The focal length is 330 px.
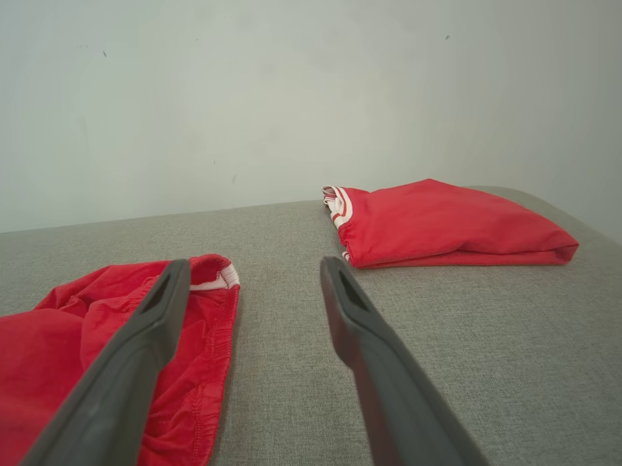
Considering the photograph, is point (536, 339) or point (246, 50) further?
point (246, 50)

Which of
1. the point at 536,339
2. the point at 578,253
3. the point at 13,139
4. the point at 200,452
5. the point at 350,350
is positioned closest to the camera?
the point at 350,350

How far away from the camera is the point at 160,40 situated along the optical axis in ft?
1.52

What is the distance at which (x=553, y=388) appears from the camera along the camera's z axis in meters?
0.20

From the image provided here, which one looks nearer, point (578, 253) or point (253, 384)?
point (253, 384)

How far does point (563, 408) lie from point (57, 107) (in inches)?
27.02

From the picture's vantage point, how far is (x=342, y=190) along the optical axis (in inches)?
15.45

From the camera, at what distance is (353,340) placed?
0.258 feet

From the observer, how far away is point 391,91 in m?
0.54

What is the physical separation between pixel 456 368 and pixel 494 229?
137 millimetres

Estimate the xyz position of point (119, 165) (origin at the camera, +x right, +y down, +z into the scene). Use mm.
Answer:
(-332, -117, 530)

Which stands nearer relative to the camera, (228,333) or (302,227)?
(228,333)

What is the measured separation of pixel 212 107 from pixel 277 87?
0.11 m

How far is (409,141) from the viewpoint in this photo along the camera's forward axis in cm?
57.7

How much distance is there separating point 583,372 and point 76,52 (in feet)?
2.22

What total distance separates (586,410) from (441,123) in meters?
0.47

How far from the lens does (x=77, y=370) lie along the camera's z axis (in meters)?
0.18

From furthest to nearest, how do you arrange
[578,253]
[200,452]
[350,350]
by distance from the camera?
[578,253]
[200,452]
[350,350]

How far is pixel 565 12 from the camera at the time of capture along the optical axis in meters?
0.46

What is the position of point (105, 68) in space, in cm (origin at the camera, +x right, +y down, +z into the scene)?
(-31.9, -25.9, 47.0)

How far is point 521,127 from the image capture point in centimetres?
54.6

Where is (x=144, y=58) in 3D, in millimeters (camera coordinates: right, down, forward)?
(-255, -270, 472)

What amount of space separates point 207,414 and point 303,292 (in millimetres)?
123
